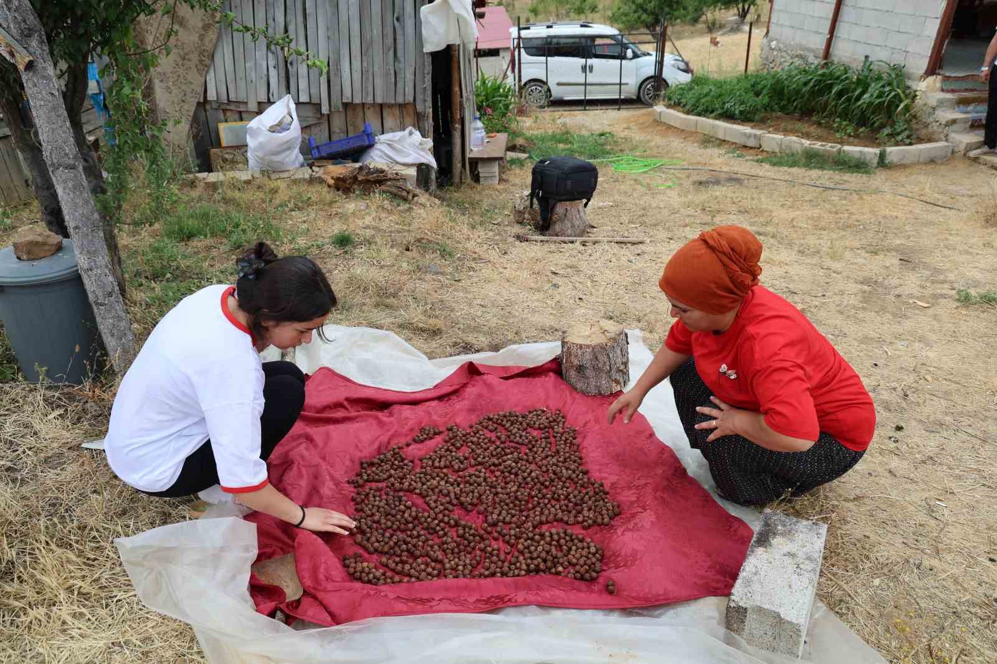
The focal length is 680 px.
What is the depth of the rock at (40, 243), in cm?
333.2
